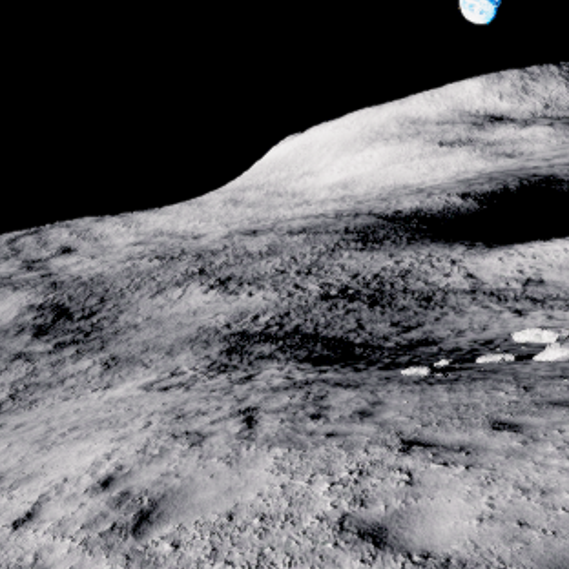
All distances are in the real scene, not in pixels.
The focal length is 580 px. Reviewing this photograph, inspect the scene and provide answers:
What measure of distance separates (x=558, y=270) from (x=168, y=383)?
108 feet

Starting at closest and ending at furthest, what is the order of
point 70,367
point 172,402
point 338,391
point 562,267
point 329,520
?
point 329,520, point 338,391, point 172,402, point 70,367, point 562,267

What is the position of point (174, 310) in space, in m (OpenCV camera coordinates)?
(-10.74, 2.62, 54.21)

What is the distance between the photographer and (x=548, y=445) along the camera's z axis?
6299 mm

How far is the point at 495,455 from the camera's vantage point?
6202 millimetres

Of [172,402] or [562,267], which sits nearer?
[172,402]

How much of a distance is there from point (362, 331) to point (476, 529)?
101ft

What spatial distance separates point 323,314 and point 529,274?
15.5m

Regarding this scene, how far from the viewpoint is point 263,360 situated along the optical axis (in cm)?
2791

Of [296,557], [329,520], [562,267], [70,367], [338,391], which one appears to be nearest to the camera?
[296,557]

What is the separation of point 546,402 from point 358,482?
11.2 ft

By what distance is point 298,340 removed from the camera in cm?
3426

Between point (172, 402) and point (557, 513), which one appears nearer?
point (557, 513)

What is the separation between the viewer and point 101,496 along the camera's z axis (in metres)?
7.11

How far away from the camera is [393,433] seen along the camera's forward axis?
7.67 m

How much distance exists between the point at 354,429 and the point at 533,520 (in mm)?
3620

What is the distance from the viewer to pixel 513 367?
41.7ft

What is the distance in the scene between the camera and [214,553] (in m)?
5.03

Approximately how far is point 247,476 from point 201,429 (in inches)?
127

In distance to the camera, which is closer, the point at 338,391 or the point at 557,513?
the point at 557,513

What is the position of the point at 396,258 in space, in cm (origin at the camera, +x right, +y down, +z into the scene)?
(1067, -261, 6329)

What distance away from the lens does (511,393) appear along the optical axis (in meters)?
9.18

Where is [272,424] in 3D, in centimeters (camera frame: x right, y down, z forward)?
(-27, 222, 939)
